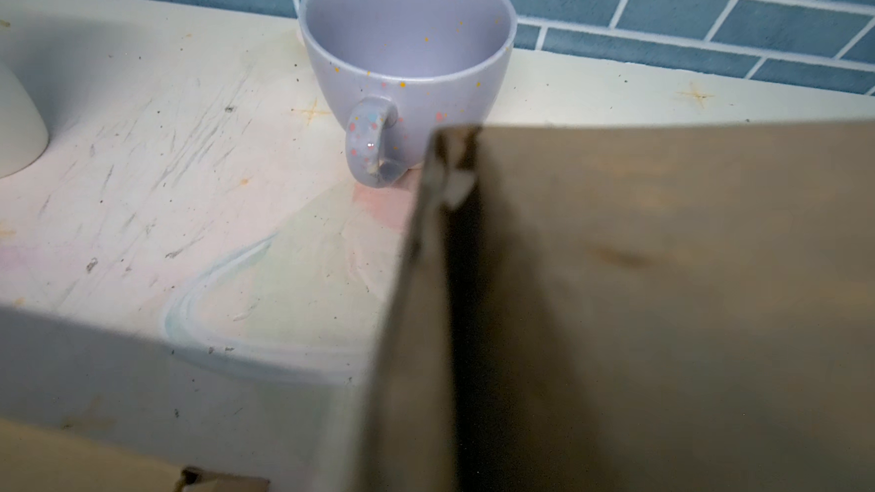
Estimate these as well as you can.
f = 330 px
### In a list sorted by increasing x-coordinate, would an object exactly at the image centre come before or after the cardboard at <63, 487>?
After

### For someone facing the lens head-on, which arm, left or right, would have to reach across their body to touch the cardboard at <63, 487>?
Left

